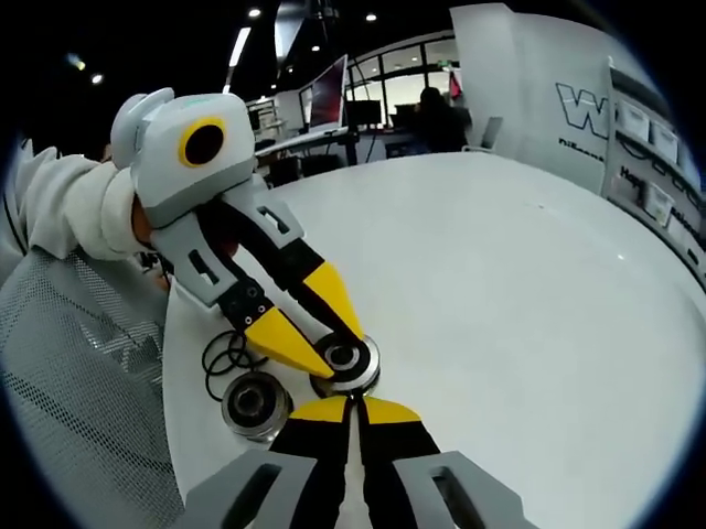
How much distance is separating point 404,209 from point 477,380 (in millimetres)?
255

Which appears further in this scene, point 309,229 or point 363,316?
point 309,229

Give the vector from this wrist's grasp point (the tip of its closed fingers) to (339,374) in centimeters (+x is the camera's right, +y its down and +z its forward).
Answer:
(-1.3, -1.2, -0.8)

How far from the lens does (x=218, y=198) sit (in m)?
0.111

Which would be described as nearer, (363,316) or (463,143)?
(363,316)

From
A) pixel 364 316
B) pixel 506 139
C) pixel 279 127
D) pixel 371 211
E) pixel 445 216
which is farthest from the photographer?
pixel 279 127

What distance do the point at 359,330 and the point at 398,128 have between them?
2107 millimetres

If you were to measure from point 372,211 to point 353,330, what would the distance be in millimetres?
234

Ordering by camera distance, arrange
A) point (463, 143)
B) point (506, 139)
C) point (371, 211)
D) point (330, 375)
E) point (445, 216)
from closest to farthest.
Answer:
1. point (330, 375)
2. point (445, 216)
3. point (371, 211)
4. point (506, 139)
5. point (463, 143)

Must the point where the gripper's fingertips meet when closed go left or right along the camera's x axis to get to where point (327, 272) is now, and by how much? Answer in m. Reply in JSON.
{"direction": "left", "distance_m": 0.020}

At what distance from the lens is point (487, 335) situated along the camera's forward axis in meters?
0.144

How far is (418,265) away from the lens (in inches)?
8.43

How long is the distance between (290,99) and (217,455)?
17.376ft

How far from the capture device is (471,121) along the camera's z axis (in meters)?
1.633

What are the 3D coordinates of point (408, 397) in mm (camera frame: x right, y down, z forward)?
(31, 68, 121)

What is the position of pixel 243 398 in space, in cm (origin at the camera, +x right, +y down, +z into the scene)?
(-6.4, 6.7, 10.9)

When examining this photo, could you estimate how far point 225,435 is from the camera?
0.346 ft

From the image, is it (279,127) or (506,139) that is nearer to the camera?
(506,139)

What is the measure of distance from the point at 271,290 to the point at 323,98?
27.45 inches

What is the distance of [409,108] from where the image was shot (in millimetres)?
2286

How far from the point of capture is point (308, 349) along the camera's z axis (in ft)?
0.359

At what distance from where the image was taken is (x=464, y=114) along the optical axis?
5.297 ft

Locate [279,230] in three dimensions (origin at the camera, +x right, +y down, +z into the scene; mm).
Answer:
(-45, -30, 132)

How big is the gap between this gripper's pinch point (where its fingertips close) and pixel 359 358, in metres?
0.020

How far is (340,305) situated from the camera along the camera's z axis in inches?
4.97

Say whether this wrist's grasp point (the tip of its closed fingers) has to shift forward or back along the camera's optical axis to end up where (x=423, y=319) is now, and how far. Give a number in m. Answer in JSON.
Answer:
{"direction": "forward", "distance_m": 0.039}

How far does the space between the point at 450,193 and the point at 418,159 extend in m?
0.329
